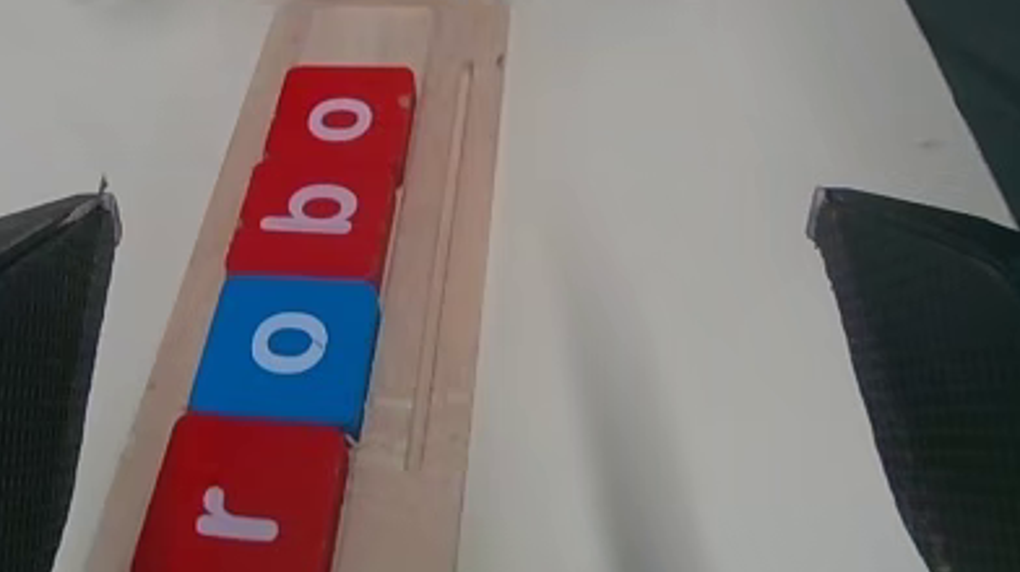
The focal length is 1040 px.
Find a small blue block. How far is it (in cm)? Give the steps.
Location: (290, 339)
Edges: (208, 335), (370, 360)
Span in pixels = √((370 - 208)² + (360 - 335)²) = 164 px
True span ≈ 3.1 cm
Depth = focal length · true span / span in pixels = 1040 · 3.1 / 164 = 19.7 cm
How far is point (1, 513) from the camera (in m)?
0.076
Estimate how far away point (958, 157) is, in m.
0.216
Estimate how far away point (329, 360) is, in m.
0.183
